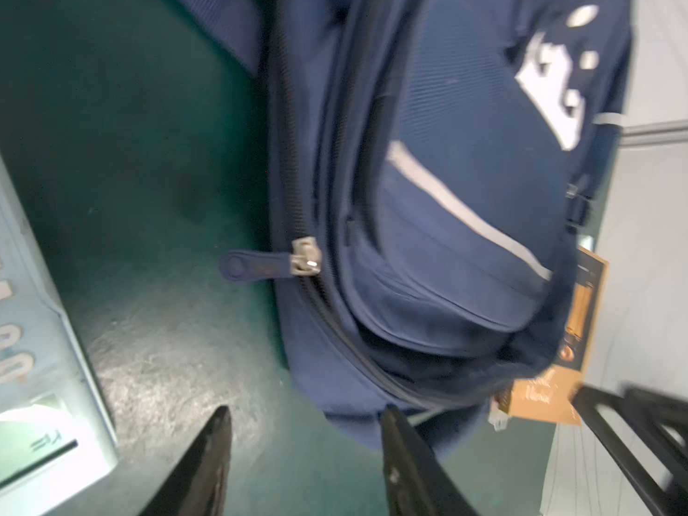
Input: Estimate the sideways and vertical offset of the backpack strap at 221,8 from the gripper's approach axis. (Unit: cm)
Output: Left 3.7 cm, then up 11.6 cm
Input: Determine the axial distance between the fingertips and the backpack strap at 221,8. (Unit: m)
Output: 0.105 m
